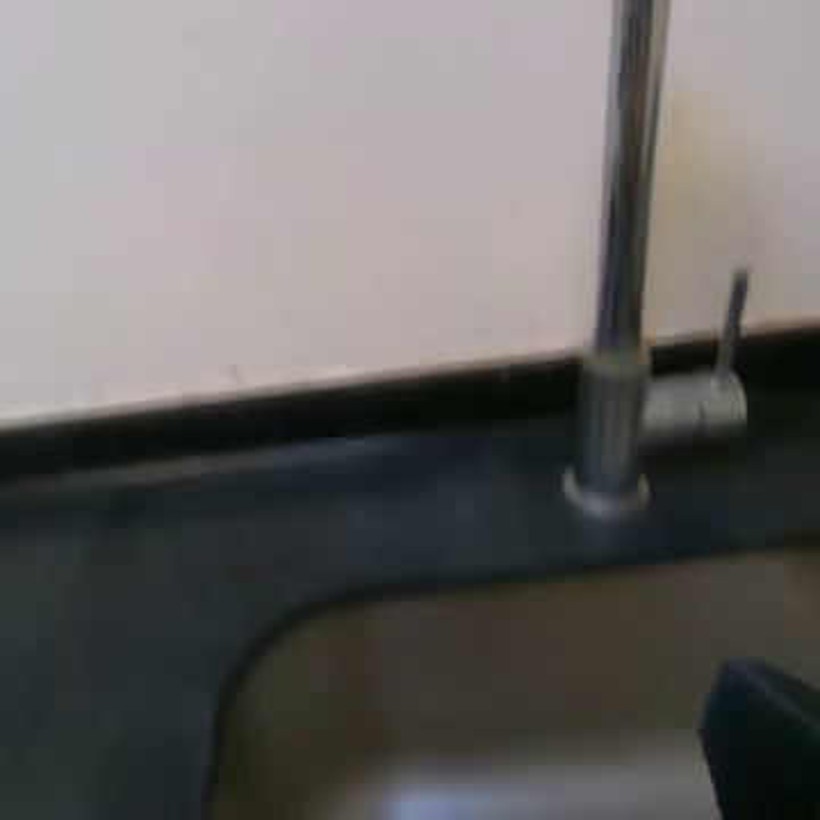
Query: right of the claw: the faucet located at (618,251)?
a. No
b. Yes
Result: b. Yes
